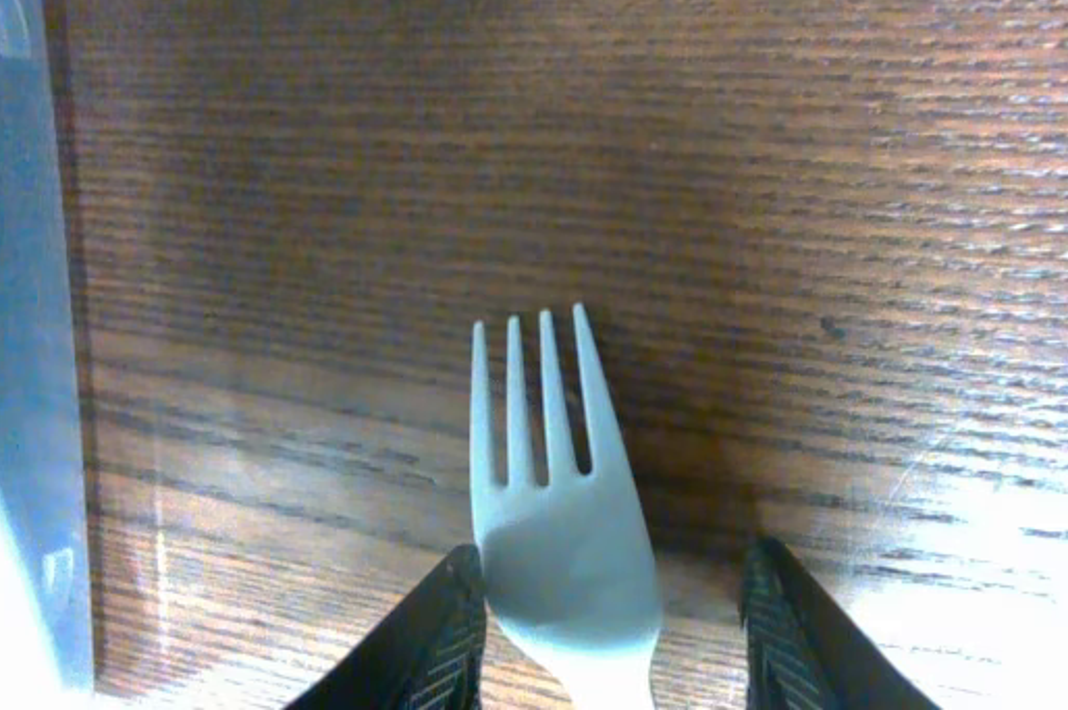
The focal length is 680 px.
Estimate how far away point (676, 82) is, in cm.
9.0
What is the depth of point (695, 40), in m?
0.089
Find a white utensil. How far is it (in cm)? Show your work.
Position in the image: (557, 532)
Edges: (474, 535), (637, 499)
Apparent size = √((637 - 474)² + (535 - 499)²) = 167 px
Real size ≈ 2.4 cm
Distance = focal length × real size / apparent size = 680 × 2.4 / 167 = 9.8 cm
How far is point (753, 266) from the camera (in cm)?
9.2
